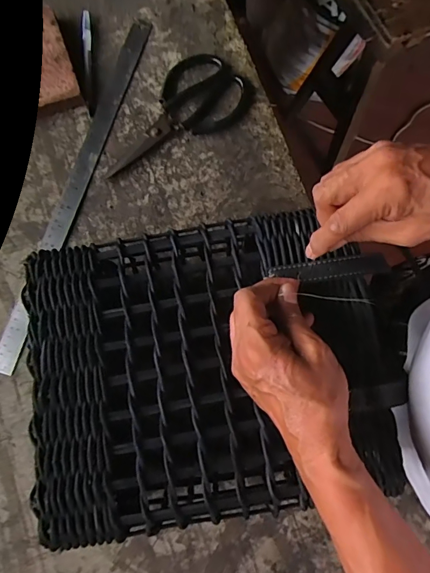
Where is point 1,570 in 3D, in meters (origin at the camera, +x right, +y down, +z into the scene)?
(-0.215, 0.285, 0.417)

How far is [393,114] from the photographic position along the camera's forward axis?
1.643 m

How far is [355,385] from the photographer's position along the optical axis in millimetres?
329

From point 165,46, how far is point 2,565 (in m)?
0.633

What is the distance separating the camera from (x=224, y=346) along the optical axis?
33.9cm

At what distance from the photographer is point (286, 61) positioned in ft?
4.439

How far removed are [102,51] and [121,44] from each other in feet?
0.089

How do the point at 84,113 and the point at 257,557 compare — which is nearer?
the point at 257,557

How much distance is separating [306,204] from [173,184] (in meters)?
0.167

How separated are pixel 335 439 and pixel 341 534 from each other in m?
0.054

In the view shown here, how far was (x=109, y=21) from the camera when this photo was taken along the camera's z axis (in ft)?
1.807

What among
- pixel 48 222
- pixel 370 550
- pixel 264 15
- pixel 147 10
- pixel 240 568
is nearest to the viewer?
pixel 370 550

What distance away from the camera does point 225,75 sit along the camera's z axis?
0.526 m

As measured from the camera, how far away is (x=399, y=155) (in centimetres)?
26.9

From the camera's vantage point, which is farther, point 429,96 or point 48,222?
point 429,96

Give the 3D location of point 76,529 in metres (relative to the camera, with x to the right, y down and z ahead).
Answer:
(-0.104, 0.181, 0.308)

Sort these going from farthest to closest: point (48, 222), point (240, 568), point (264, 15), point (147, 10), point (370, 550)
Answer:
point (264, 15)
point (147, 10)
point (48, 222)
point (240, 568)
point (370, 550)

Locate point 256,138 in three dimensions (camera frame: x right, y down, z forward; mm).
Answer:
(53, -189, 516)

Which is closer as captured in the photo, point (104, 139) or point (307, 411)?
point (307, 411)

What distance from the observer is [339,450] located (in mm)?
261

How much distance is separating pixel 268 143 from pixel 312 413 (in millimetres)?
365

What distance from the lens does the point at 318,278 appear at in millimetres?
338

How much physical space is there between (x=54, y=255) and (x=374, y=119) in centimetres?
165.1
